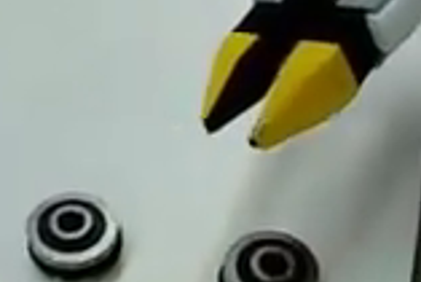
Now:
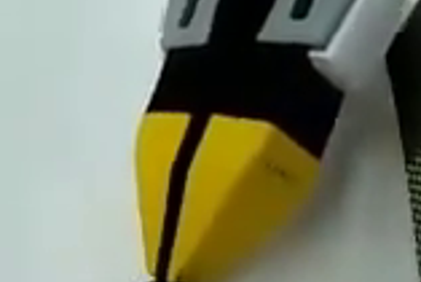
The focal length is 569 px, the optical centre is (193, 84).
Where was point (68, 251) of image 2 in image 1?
[210, 205]
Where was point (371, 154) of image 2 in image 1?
[404, 187]
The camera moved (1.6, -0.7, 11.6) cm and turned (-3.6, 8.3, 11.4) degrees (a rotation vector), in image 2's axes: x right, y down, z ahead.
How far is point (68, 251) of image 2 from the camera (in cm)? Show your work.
Match in image 1: (210, 205)
Lens distortion: too large to triangulate
Depth by eye ≈ 16.5 cm
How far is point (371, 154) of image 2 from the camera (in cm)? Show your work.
Match in image 1: (404, 187)
Lens distortion: too large to triangulate
Depth by eye ≈ 19.4 cm
